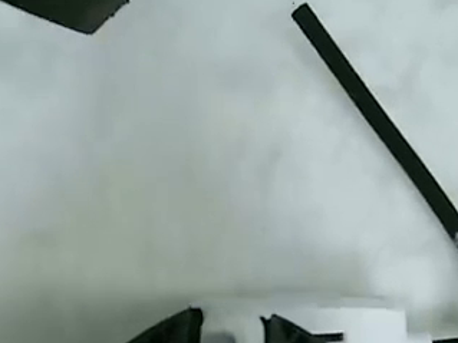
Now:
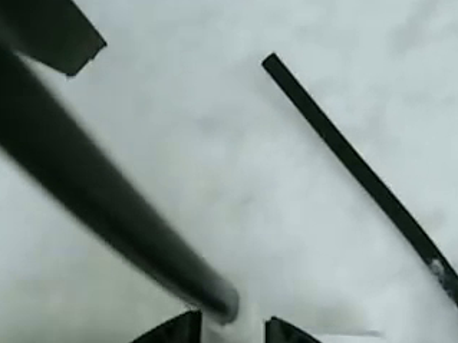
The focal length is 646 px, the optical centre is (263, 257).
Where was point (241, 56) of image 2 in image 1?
[272, 6]
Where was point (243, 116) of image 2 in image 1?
[271, 72]
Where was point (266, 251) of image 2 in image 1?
[287, 215]
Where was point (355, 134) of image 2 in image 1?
[386, 94]
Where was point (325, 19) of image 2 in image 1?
out of view
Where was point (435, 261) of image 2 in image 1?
out of view
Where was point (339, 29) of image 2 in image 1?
out of view
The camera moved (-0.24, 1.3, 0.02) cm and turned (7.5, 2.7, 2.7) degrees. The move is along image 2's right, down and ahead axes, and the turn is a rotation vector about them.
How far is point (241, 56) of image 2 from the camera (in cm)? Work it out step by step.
Match in image 1: (272, 6)
Lens distortion: small
With the camera's turn undone = (272, 6) rotated by (-7.5, -2.7, -2.7) degrees = (232, 100)
Shift in y = 100 - 56 = 44 px
Pixels from centre = 100 - 257 = -157 px
Depth = (focal length * move down - pixels from centre * move ahead) / shift = (646 * 1.3 - (-157) * 0.02) / 44 = (839.8 - (-3.14)) / 44 = 842.94 / 44 = 19.2 cm
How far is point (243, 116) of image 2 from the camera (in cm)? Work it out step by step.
Match in image 1: (271, 72)
Lens distortion: small
With the camera's turn undone = (271, 72) rotated by (-7.5, -2.7, -2.7) degrees = (234, 161)
Shift in y = 161 - 116 = 45 px
Pixels from centre = 161 - 257 = -96 px
Depth = (focal length * move down - pixels from centre * move ahead) / shift = (646 * 1.3 - (-96) * 0.02) / 45 = (839.8 - (-1.92)) / 45 = 841.72 / 45 = 18.7 cm
